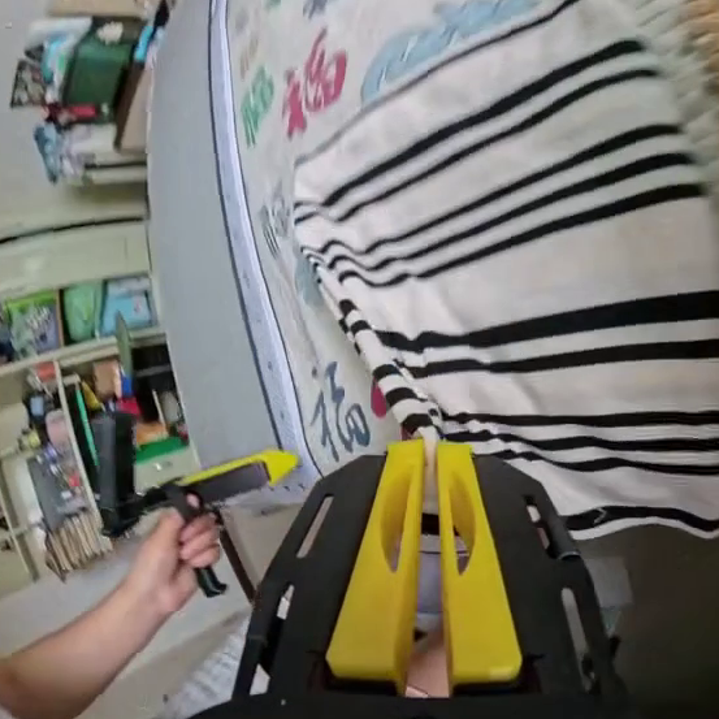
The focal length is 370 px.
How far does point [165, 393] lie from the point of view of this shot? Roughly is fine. 267 centimeters
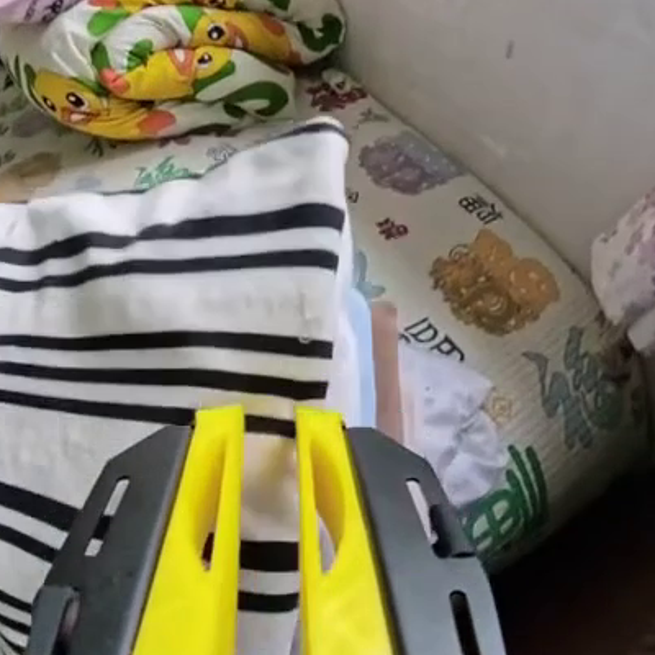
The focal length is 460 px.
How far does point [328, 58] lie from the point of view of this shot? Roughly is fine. 100 centimeters
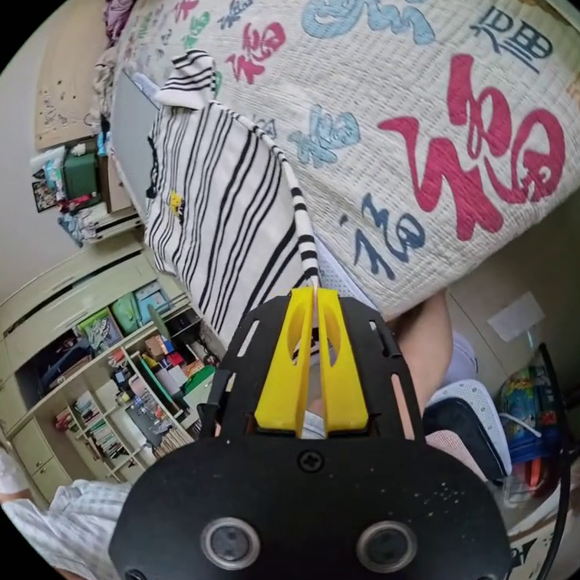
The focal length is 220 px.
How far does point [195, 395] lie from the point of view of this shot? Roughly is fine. 188 centimeters
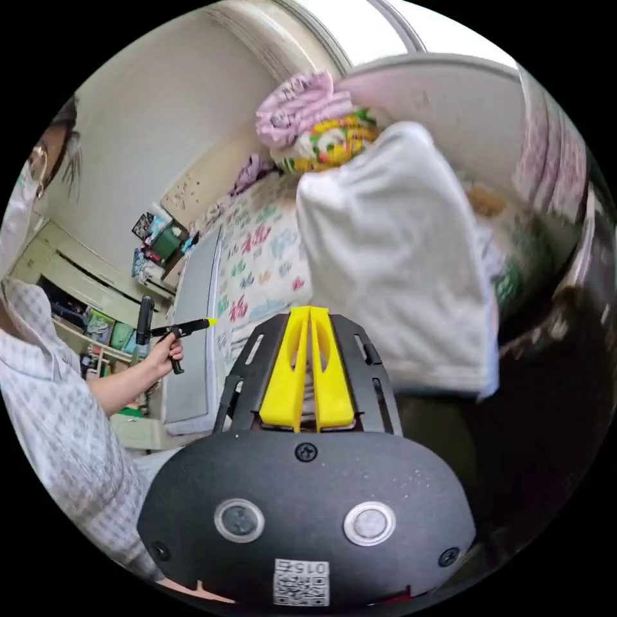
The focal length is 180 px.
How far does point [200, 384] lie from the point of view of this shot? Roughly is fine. 61 centimeters
